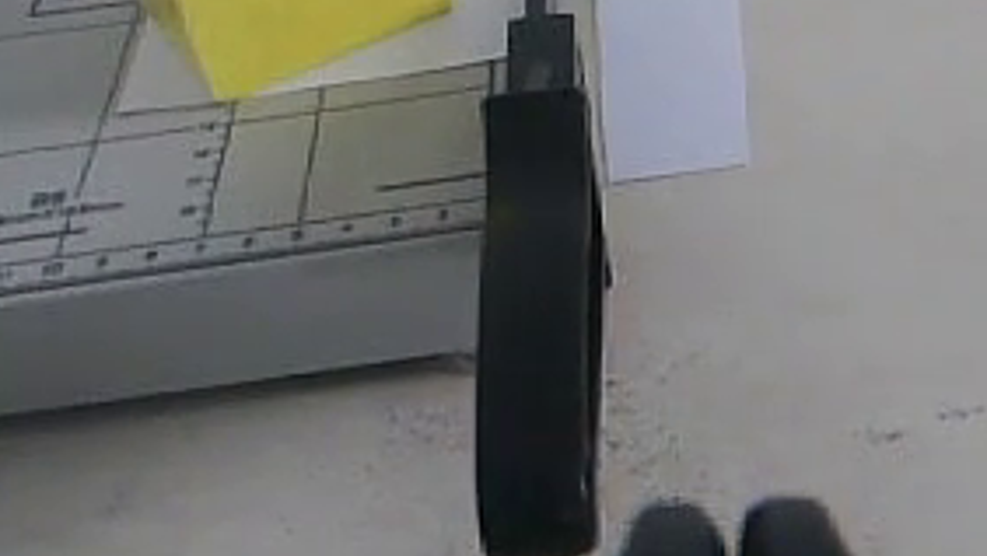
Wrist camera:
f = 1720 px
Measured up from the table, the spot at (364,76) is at 3.6 cm.
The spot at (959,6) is 0.0 cm above the table.
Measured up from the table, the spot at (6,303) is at 3.7 cm.
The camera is 26.0 cm above the table.
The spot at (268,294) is 3.0 cm above the table.
